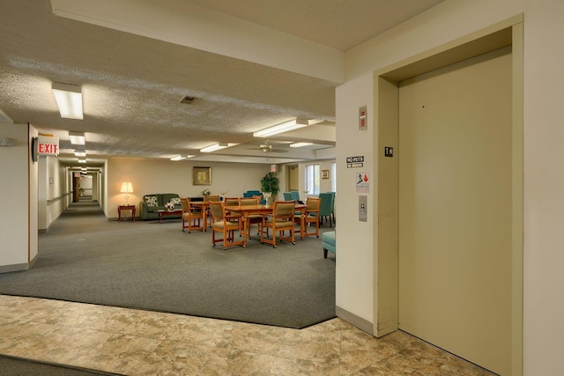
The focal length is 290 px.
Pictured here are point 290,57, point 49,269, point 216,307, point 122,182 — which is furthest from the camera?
point 122,182

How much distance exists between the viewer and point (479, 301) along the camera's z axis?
2.01 metres

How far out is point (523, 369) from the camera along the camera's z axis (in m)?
1.55

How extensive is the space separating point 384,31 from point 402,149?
0.97 metres

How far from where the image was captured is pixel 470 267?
207cm

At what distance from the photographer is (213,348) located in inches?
88.4

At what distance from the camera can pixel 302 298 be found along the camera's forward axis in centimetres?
320

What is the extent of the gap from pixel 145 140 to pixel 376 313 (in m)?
5.81

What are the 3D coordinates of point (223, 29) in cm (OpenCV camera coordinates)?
(-43, -115, 211)

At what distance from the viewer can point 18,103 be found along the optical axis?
332 cm

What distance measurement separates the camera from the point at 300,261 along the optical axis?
15.7 ft

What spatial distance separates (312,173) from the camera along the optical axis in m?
11.9

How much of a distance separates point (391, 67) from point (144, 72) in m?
2.04

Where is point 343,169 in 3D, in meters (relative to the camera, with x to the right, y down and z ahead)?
(0.57, -0.17, 2.70)

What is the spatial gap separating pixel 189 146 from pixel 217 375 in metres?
6.40

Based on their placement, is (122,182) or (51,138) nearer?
(51,138)

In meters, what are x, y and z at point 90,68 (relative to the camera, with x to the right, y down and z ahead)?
(-1.54, -0.97, 2.34)

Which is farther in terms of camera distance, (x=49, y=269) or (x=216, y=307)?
(x=49, y=269)

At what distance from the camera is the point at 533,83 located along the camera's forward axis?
1535 millimetres

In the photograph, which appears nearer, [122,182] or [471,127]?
[471,127]

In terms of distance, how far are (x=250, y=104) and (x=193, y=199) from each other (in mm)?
8267

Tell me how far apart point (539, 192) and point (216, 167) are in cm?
1159

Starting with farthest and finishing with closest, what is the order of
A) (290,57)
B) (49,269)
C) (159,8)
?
1. (49,269)
2. (290,57)
3. (159,8)
